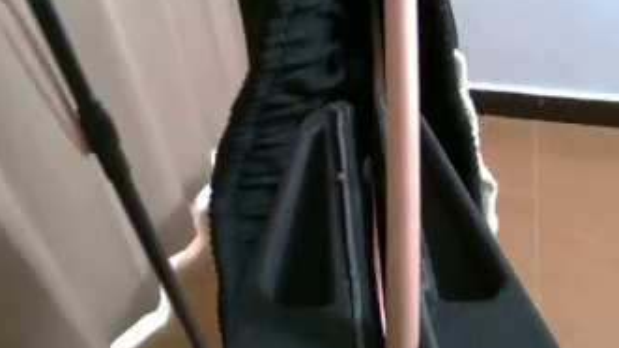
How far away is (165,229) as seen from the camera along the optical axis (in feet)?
4.62

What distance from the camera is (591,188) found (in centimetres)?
152.3

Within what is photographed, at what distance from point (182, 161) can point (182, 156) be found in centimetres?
1.4

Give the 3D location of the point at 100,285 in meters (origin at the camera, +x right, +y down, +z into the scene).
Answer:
(-0.408, 0.216, 1.203)

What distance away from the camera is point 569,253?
140.4cm

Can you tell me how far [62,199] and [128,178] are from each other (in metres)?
0.42

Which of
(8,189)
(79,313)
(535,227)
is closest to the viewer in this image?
(8,189)

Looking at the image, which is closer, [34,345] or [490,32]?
[34,345]

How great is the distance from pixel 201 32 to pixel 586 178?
1031 mm

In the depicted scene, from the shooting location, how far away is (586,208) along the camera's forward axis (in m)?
1.49

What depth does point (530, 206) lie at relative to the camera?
4.948ft

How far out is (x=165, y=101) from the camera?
1311mm

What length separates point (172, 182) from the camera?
140.0 cm

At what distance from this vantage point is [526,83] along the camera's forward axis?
1666mm

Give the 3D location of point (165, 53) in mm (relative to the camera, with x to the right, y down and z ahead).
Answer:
(-302, -256, 1281)

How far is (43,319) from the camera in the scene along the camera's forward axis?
99.8 cm

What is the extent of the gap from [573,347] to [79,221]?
100.0cm

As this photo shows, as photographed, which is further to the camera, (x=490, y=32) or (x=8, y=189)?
(x=490, y=32)

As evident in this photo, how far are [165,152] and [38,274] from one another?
444 mm

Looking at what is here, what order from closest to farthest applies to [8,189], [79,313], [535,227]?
[8,189] < [79,313] < [535,227]

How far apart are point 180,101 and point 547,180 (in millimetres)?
936

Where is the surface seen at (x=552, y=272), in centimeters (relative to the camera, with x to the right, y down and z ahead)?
(55.0, 22.1, 137.9)

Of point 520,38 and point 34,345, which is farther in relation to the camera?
point 520,38
